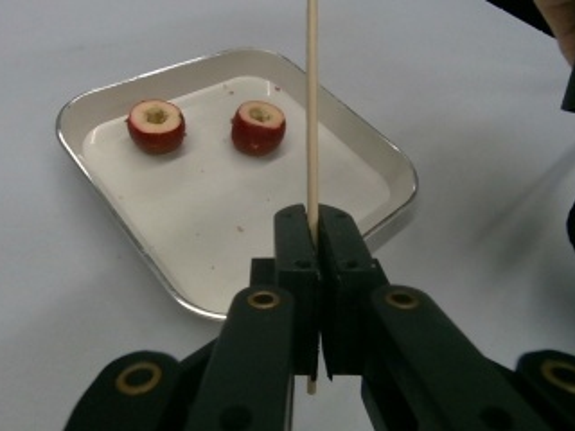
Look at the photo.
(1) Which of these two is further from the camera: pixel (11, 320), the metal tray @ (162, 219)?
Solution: metal tray @ (162, 219)
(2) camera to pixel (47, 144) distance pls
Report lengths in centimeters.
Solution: 20
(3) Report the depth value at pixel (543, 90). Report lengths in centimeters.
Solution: 35
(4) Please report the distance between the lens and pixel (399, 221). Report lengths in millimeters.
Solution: 219
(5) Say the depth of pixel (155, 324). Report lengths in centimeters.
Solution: 16
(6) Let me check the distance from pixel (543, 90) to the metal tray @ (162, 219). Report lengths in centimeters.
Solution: 34
